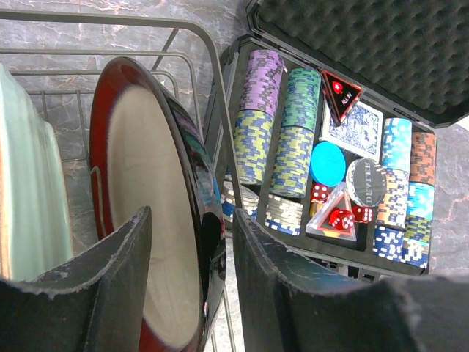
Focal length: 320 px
Operator: Lateral offset direction of the plate @ <34, 223> relative to the TCP: left or right?
Robot: left
